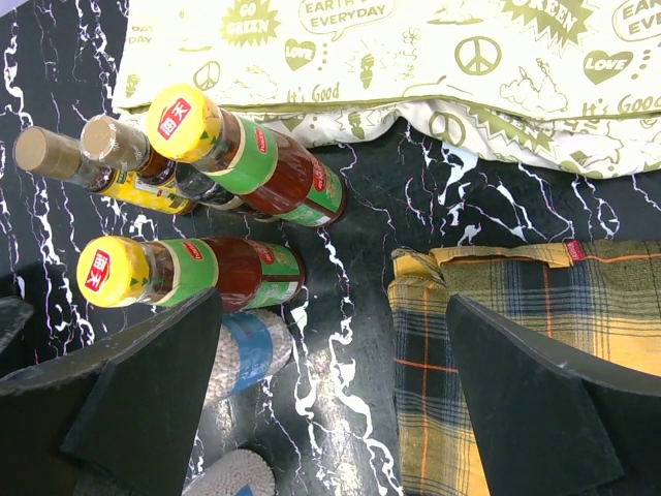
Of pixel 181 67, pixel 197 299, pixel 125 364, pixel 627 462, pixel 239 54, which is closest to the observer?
pixel 627 462

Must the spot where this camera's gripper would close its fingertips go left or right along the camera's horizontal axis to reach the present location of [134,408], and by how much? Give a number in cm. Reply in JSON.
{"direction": "left", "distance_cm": 4.2}

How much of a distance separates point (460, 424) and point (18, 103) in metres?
0.591

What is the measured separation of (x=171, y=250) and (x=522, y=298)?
21.2cm

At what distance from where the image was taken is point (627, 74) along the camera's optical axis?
0.881 ft

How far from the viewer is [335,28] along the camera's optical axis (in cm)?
31.1

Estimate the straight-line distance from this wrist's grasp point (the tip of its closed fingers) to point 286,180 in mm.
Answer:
116

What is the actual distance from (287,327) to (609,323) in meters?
0.239

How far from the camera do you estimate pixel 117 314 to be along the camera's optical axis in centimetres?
41.7

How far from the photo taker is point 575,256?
260mm

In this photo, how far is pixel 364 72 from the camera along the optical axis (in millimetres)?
300

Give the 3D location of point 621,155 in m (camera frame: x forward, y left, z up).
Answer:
(0.273, -0.196, 0.066)

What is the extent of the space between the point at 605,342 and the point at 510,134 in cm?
14.7

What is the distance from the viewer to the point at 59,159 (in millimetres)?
260

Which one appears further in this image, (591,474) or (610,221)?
(610,221)

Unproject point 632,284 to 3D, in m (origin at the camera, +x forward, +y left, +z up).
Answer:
(0.243, -0.181, -0.020)

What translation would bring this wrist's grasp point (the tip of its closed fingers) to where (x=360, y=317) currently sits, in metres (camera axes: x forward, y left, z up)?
(0.189, -0.024, -0.035)

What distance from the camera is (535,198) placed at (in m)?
0.302

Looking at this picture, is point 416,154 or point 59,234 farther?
point 59,234

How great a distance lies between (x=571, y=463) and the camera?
72mm

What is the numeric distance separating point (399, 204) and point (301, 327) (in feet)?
0.443

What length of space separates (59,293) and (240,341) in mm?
293

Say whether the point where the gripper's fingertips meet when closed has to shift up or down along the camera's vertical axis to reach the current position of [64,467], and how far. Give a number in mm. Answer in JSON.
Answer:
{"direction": "down", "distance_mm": 16}

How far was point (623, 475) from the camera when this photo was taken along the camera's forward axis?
0.062 meters

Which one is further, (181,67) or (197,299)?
(181,67)

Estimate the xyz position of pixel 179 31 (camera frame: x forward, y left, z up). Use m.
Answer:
(0.379, 0.147, 0.209)

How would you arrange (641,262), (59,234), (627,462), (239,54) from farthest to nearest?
(59,234) > (239,54) > (641,262) > (627,462)
